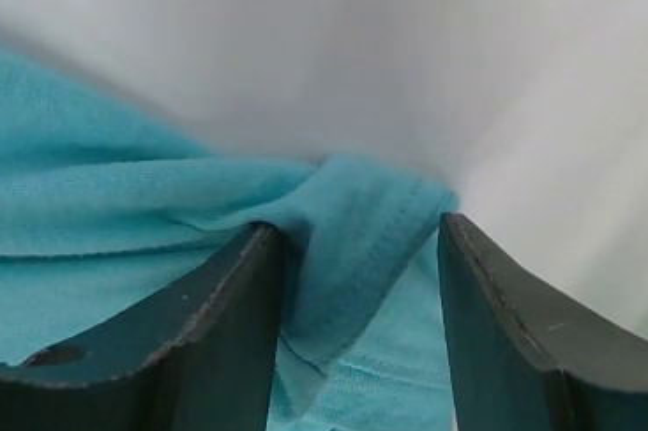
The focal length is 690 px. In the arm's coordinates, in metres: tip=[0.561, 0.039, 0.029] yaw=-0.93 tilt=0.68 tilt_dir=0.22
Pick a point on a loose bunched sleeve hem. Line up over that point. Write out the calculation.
Loose bunched sleeve hem: pixel (361, 221)
Where the gripper would land: (353, 251)
Error right in the picture ≈ 0.003 m
Error up in the picture ≈ 0.007 m
Picture right, in the arm's axes = (cos(yaw), sin(yaw)) = (cos(-0.93), sin(-0.93)) = (0.598, -0.802)
Picture up, in the arm's axes = (-sin(yaw), cos(yaw)) = (0.802, 0.598)
Move = error right × picture right + error up × picture up = 0.003 × (0.598, -0.802) + 0.007 × (0.802, 0.598) = (0.007, 0.002) m
New position = tip + move = (0.561, 0.039) + (0.007, 0.002) = (0.568, 0.041) m
Distance to move = √(0.007² + 0.002²) = 0.007 m
Lined up before the move (within 0.02 m)? 0.007 < 0.02, so yes
